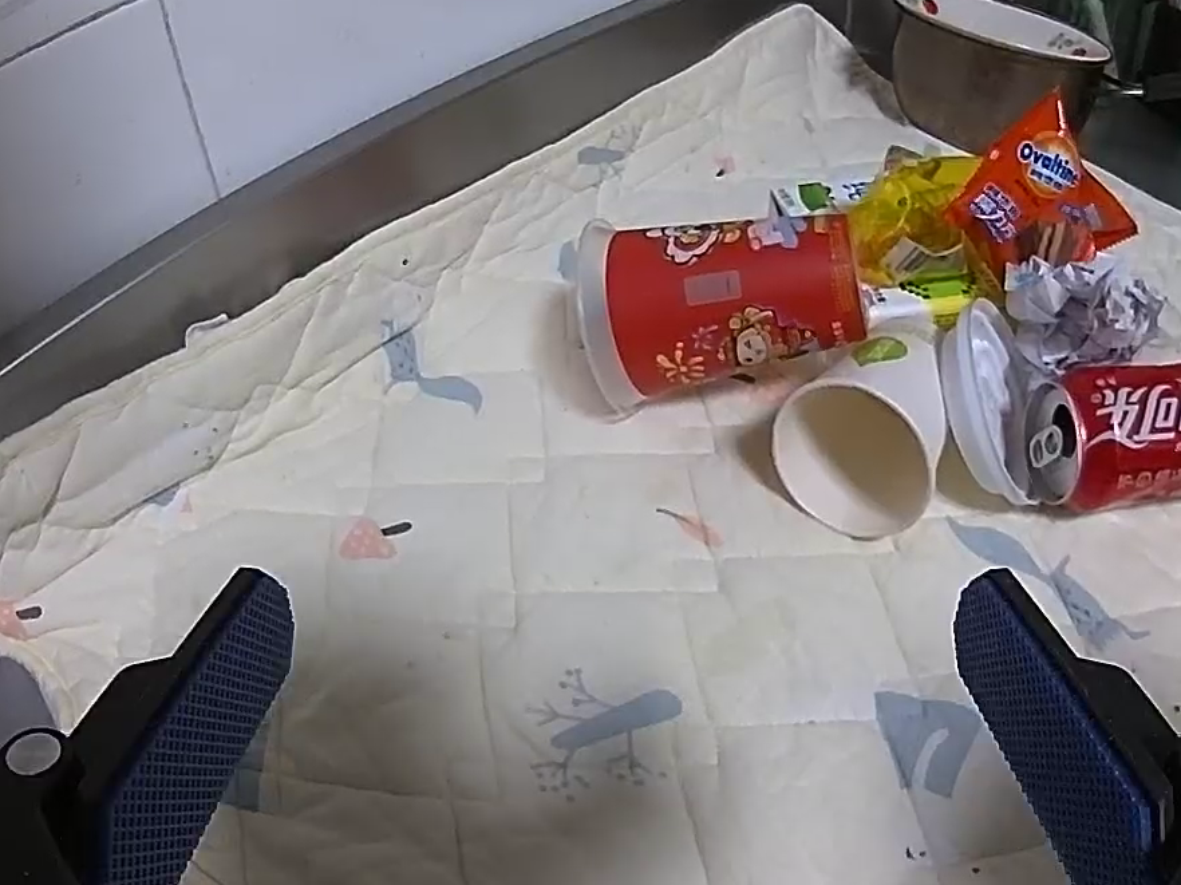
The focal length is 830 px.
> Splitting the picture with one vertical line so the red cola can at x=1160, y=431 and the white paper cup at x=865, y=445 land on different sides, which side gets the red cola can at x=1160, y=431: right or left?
right
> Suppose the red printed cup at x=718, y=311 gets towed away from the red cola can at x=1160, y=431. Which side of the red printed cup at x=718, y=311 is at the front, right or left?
left
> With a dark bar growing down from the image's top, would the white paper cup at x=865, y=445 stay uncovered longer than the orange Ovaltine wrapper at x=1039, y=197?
yes
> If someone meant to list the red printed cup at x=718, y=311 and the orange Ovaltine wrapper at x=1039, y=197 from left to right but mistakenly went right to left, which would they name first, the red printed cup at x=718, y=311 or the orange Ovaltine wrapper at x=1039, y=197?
the orange Ovaltine wrapper
